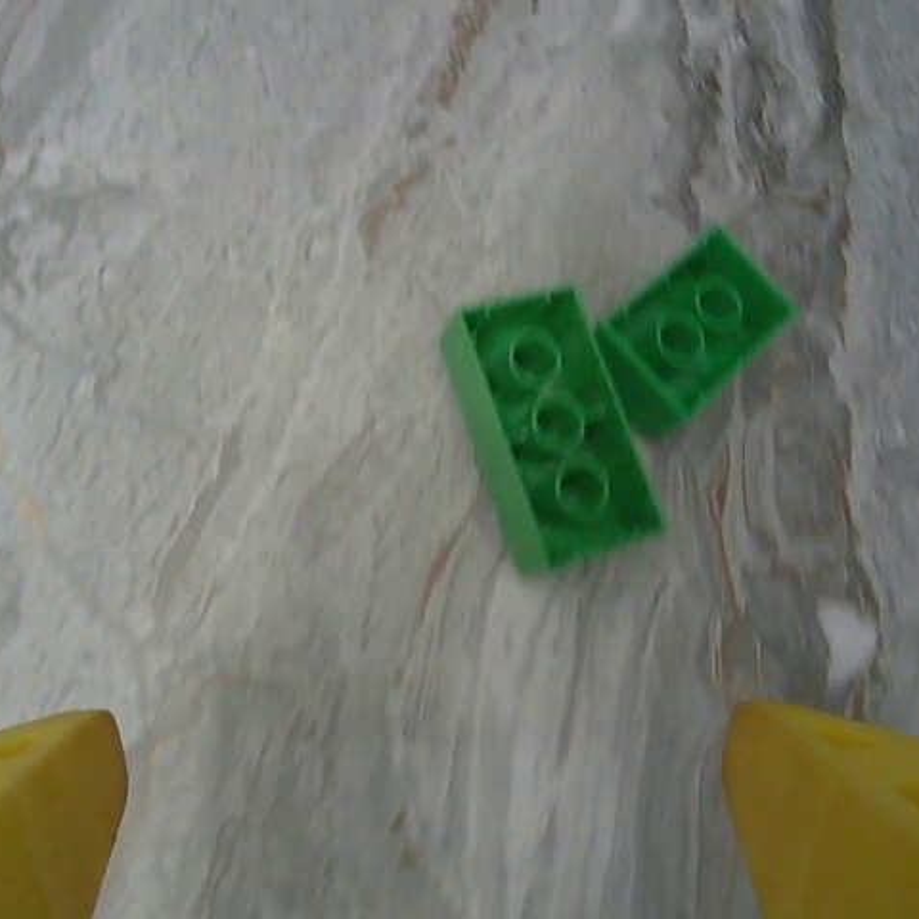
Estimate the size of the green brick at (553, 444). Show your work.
Actual size ≈ 6.3 cm
Edges: (500, 300), (594, 553)
Size in pixels = √((594 − 500)² + (553 − 300)²) = 270 px
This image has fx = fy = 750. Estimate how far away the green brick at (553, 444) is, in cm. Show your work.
Distance from the camera = focal length × actual size ÷ size in pixels = 750 × 6.3 ÷ 270 = 17.5 cm
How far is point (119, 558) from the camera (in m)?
0.167
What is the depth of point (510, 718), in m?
0.176
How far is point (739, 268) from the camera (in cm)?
19.3
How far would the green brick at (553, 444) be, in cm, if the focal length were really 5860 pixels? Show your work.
Distance from the camera = focal length × actual size ÷ size in pixels = 5860 × 6.3 ÷ 270 = 136.7 cm
